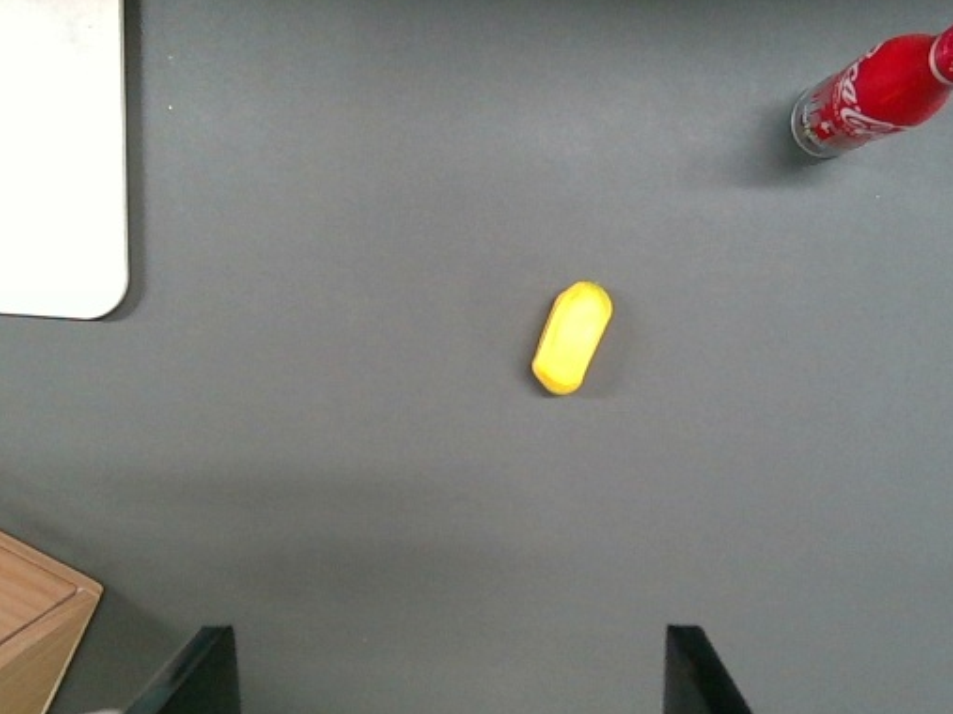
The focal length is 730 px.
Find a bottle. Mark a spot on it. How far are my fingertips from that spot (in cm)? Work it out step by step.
Where the fingertips would meet: at (442, 640), depth: about 15.5 cm
Bottle: at (903, 81), depth: about 38.2 cm
Ahead = object depth - fingertip depth = 38.2 - 15.5 = 22.7 cm
Right of the fingertips: about 23.1 cm
Down from the fingertips: about -21.9 cm
Straight-line distance = sqrt(ahead^2 + right^2 + down^2) = sqrt(22.7^2 + 23.1^2 + (-21.9)^2) = 39.1 cm
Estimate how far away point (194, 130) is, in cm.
53.7
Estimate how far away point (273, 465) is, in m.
0.577
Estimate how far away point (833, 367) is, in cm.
54.7
